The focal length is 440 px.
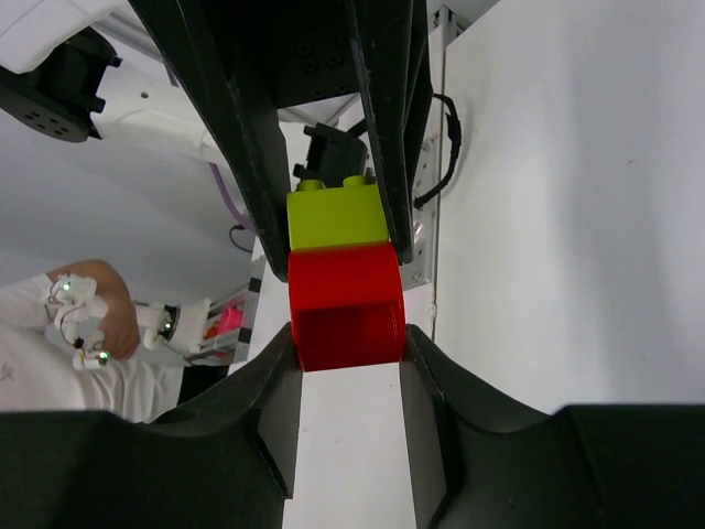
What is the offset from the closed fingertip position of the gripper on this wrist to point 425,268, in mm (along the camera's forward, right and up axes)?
(339, 76, 23)

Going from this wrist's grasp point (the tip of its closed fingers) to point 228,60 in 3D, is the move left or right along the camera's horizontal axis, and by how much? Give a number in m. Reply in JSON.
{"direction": "left", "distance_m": 0.035}

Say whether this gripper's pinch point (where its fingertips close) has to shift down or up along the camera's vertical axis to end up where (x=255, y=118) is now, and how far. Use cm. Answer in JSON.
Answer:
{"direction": "up", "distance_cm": 6.9}

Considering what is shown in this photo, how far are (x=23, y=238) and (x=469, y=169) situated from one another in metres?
1.60

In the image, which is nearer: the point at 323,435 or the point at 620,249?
the point at 620,249

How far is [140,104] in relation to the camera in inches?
15.38

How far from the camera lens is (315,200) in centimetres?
14.0

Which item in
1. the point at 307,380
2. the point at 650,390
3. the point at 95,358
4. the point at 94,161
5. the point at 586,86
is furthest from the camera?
the point at 94,161

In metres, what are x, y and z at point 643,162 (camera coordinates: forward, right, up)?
(0.326, 0.215, 0.081)

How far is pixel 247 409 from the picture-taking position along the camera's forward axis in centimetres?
7.7

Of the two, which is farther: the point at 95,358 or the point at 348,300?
the point at 95,358

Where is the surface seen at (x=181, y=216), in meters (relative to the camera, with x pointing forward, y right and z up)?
(1.396, -0.579, 0.172)

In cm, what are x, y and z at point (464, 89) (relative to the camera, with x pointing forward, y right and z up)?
(54.2, 13.0, 22.6)

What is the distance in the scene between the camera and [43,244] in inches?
59.04

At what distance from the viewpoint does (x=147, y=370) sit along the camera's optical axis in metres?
1.09

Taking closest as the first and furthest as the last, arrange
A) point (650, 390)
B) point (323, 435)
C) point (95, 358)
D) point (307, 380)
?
1. point (650, 390)
2. point (323, 435)
3. point (307, 380)
4. point (95, 358)

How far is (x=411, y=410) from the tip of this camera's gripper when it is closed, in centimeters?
4.0

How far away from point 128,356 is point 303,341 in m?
1.13

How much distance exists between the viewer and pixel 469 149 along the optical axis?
49.9 centimetres

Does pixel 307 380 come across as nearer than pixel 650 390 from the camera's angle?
No

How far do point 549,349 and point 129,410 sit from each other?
3.299 ft

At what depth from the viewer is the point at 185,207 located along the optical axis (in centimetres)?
135.6

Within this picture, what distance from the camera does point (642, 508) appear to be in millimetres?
30

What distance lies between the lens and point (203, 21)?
117 mm

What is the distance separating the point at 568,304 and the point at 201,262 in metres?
1.52

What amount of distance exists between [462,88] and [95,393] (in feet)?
3.34

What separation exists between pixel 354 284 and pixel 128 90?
376 mm
